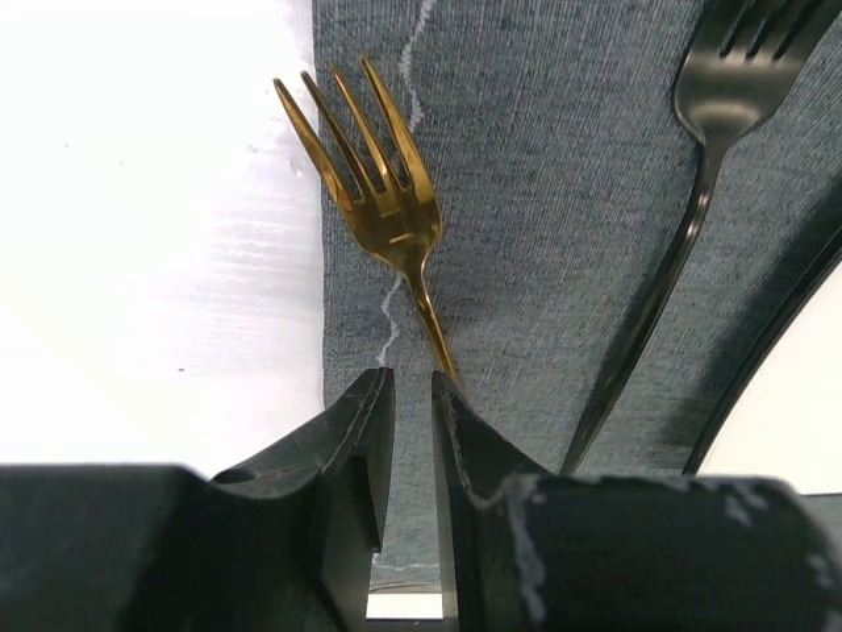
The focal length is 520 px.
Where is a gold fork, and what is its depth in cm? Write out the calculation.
Pixel: (396, 224)
Opposite edges: (356, 238), (434, 195)
Apparent span = sqrt((434 - 356)^2 + (238 - 195)^2) = 89 px
Actual span ≈ 2.4 cm
Distance = focal length * actual span / apparent span = 520 * 2.4 / 89 = 14.0 cm
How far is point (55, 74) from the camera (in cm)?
10.9
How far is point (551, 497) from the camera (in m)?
0.033
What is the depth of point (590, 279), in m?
0.150
